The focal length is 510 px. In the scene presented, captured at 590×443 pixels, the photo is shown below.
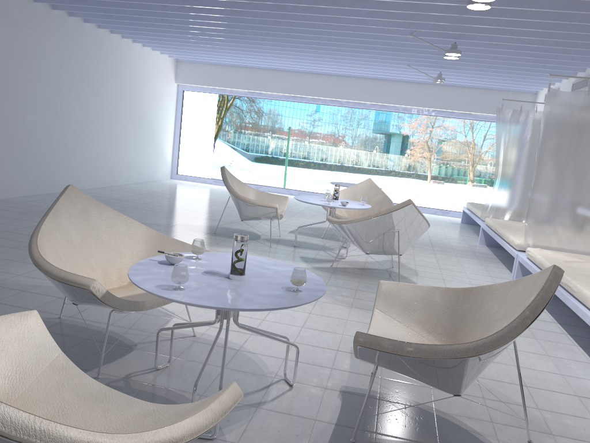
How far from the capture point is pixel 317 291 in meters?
2.08

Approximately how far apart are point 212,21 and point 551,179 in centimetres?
431

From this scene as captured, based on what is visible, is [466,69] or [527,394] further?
[466,69]

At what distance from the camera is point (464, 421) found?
2245mm

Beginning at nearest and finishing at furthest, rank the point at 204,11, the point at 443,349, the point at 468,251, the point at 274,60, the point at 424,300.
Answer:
the point at 443,349 → the point at 424,300 → the point at 204,11 → the point at 468,251 → the point at 274,60

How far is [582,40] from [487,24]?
3.46 feet

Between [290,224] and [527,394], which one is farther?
[290,224]

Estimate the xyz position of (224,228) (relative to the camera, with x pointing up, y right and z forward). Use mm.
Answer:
(-86, -832, 6076)

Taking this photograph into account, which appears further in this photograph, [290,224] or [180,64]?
[180,64]

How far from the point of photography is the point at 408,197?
11685mm

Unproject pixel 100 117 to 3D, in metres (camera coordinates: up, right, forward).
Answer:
(1.66, -3.11, 8.17)

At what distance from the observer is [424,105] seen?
9.66 meters

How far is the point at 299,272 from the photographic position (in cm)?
202

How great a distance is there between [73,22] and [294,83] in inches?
167

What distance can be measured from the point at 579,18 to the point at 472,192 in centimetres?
702

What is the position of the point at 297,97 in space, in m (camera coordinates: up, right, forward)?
(2.49, 0.04, 10.26)

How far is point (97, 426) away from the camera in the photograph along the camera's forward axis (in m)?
1.42

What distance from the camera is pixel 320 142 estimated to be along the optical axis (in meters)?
11.9

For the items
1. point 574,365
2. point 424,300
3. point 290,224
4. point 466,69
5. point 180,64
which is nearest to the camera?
point 424,300

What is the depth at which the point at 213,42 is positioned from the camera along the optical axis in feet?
26.8

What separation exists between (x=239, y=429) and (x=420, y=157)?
33.6ft

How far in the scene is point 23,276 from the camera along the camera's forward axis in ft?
11.5

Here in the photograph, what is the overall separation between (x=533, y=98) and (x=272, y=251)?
6.65 m
